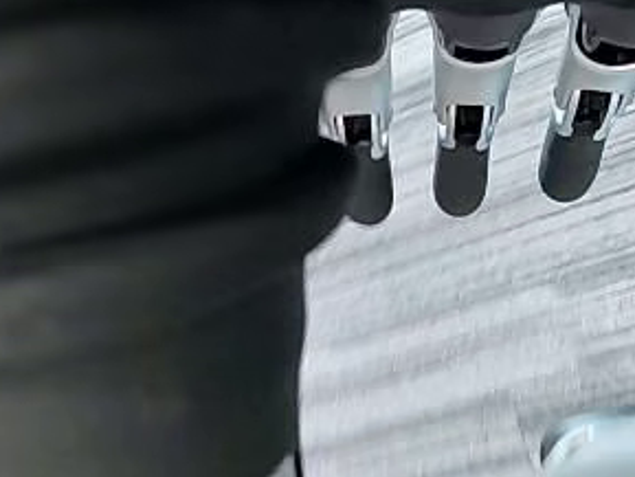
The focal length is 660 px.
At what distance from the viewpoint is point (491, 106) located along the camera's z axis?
0.548 feet

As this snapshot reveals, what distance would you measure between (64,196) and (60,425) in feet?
0.066

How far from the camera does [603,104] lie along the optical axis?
148 mm

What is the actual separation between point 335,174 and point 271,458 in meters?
0.029

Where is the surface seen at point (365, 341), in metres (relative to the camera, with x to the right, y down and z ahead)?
(0.044, 0.092, 0.588)

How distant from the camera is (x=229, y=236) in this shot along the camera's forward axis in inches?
2.25

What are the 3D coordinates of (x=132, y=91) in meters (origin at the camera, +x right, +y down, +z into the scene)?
(-0.013, -0.010, 0.050)

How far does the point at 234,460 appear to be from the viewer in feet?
0.212

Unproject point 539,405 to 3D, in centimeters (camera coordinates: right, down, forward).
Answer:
(17.7, 13.4, 51.0)

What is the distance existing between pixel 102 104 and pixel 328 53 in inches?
0.86

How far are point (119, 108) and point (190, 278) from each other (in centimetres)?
1.4

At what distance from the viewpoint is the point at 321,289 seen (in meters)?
0.616

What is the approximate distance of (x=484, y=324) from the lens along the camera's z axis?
540 millimetres

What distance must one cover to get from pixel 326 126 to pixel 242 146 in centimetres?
9.8

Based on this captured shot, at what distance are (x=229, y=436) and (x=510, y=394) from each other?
19.64 inches

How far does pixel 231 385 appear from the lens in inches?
2.47

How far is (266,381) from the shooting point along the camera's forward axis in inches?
2.59

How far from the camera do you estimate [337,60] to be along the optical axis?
6.3 cm
